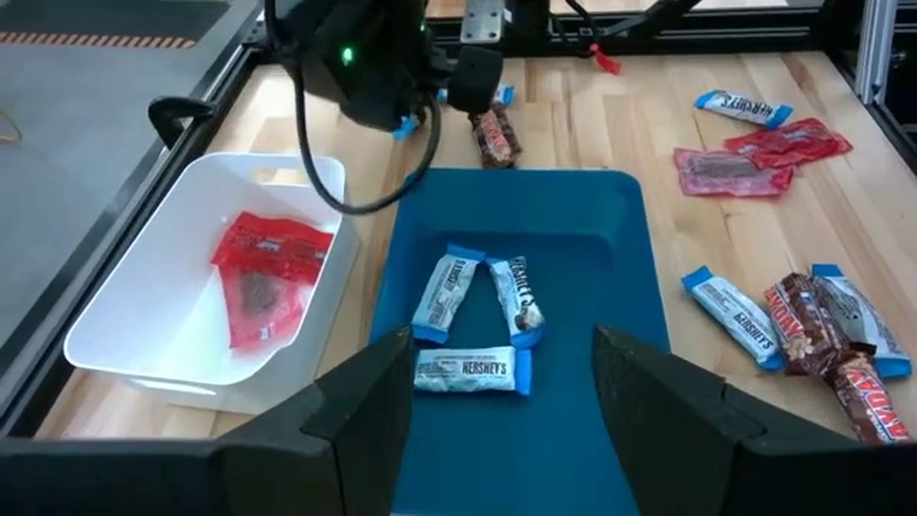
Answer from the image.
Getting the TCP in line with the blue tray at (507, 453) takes 2.0 centimeters to the right and 16.9 centimeters down.
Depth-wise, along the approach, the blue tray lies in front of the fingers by 15.0 centimeters.
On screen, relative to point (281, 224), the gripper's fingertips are lower.
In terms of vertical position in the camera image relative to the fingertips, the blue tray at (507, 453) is further down.
